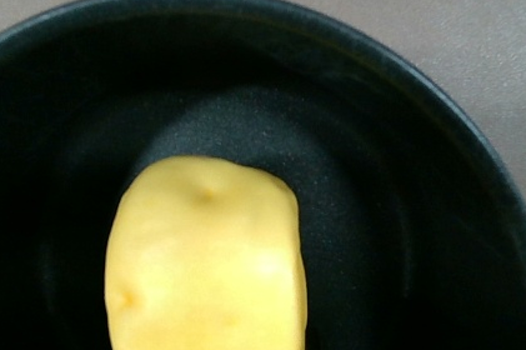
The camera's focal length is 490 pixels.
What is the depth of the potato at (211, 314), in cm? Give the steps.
Physical size ≈ 5.0 cm
Endpoints: (108, 314), (306, 314)
Apparent size = 306 − 108 = 198 px
Distance from the camera = focal length × physical size / apparent size = 490 × 5.0 / 198 = 12.4 cm
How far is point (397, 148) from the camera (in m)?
0.171
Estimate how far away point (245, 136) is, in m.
0.188
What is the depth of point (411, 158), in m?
0.164
